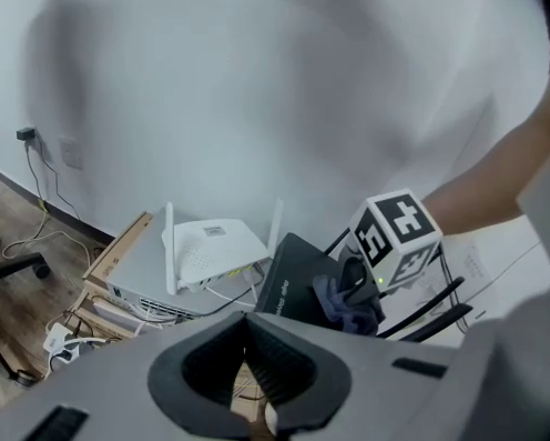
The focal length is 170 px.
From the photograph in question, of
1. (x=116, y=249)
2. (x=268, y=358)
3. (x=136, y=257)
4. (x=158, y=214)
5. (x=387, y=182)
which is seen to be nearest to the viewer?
(x=268, y=358)

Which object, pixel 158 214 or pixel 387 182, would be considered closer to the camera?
pixel 158 214

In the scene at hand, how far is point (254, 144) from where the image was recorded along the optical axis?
0.34m

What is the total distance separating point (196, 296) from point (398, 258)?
25.1 cm

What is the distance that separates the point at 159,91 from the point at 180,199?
25.9 cm

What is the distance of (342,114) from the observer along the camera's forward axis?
308 millimetres

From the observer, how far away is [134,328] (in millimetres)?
217

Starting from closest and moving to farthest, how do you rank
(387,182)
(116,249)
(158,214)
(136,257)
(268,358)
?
(268,358) → (136,257) → (116,249) → (158,214) → (387,182)

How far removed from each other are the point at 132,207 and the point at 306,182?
1.621 feet

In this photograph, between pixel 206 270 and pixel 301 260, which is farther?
pixel 301 260

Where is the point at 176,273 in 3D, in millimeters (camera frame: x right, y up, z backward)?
(-131, -72, -193)

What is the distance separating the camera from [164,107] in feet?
0.87

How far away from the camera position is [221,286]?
0.25 meters

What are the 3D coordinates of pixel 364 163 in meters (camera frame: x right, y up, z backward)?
(0.209, 0.131, -0.371)

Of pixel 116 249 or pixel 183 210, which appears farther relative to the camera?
pixel 183 210

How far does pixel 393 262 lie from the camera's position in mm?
144

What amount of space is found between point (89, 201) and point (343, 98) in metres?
0.77

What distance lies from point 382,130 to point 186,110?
0.41 m

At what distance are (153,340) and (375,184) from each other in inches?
19.15

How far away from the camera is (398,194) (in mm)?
169

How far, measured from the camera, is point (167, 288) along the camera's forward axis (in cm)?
18.3

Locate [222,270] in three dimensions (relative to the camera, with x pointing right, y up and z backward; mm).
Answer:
(-78, -76, -236)

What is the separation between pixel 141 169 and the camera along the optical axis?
33.1cm
